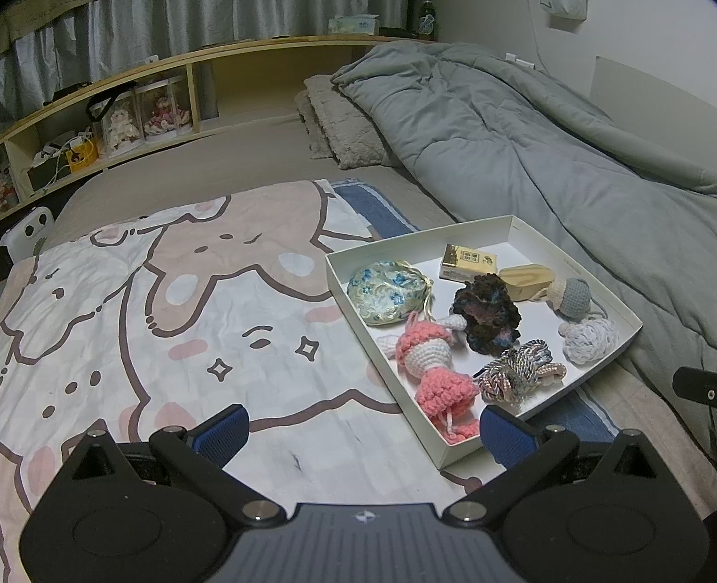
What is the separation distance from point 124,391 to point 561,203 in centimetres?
63.0

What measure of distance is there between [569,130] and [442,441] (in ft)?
2.49

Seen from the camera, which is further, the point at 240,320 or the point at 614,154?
the point at 614,154

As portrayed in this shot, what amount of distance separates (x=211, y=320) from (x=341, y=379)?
178mm

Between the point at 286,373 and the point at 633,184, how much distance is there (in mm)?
618

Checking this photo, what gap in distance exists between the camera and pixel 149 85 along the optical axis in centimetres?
84.6

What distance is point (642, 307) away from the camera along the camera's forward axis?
1.080ft

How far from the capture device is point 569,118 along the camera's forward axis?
2.011 ft

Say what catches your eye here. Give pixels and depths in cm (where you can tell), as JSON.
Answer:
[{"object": "pink crochet doll", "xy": [434, 359], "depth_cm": 30.3}, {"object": "shallow white box", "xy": [521, 227], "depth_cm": 49.6}, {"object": "wooden block", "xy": [525, 279], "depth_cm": 41.5}, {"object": "floral pouch", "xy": [384, 296], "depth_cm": 38.7}, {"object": "braided cord knot", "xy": [521, 371]}, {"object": "cartoon-print cloth", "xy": [177, 312], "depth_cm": 40.2}]

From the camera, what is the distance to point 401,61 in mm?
743

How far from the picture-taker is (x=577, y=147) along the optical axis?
56.7 centimetres

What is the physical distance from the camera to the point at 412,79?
2.460 ft

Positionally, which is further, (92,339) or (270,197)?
(270,197)

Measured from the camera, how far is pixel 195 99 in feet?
2.94

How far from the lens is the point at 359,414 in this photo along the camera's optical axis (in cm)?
30.6

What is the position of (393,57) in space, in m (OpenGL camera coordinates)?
(0.085, 0.605, -0.750)

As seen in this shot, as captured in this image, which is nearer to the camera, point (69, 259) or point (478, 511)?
point (478, 511)

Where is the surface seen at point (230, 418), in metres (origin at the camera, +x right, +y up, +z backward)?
(-0.045, -0.043, -0.111)
